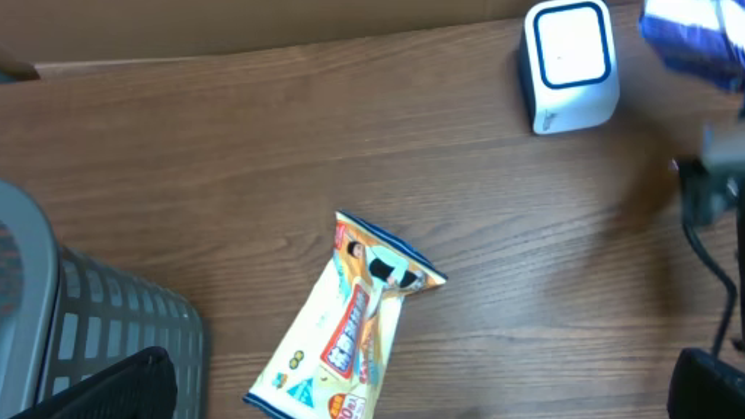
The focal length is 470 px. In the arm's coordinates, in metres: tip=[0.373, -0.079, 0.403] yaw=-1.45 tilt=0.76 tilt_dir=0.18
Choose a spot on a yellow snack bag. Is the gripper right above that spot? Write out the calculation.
Yellow snack bag: pixel (316, 387)
Spot straight below the gripper: (432, 360)
Error right in the picture ≈ -0.113 m
Error up in the picture ≈ -0.027 m
Picture right, in the arm's axes = (cos(yaw), sin(yaw)) = (cos(-1.45), sin(-1.45)) = (0.121, -0.993)
Picture up, in the arm's axes = (-sin(yaw), cos(yaw)) = (0.993, 0.121)
Move = error right × picture right + error up × picture up = -0.113 × (0.121, -0.993) + (-0.027) × (0.993, 0.121) = (-0.040, 0.109) m
Target = tip + move = (0.373, -0.079) + (-0.040, 0.109) = (0.333, 0.030) m
Length of the move = √((-0.040)² + 0.109²) = 0.116 m
Lined up (within 0.02 m)? 0.116 ≥ 0.02, so no
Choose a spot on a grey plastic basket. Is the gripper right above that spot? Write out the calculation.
Grey plastic basket: pixel (51, 314)
Spot straight below the gripper: (432, 360)
Error right in the picture ≈ -0.200 m
Error up in the picture ≈ 0.022 m
Picture right, in the arm's axes = (cos(yaw), sin(yaw)) = (cos(-1.45), sin(-1.45)) = (0.121, -0.993)
Picture up, in the arm's axes = (-sin(yaw), cos(yaw)) = (0.993, 0.121)
Move = error right × picture right + error up × picture up = -0.200 × (0.121, -0.993) + 0.022 × (0.993, 0.121) = (-0.002, 0.201) m
Target = tip + move = (0.373, -0.079) + (-0.002, 0.201) = (0.371, 0.122) m
Length of the move = √((-0.002)² + 0.201²) = 0.201 m
Lined up (within 0.02 m)? 0.201 ≥ 0.02, so no
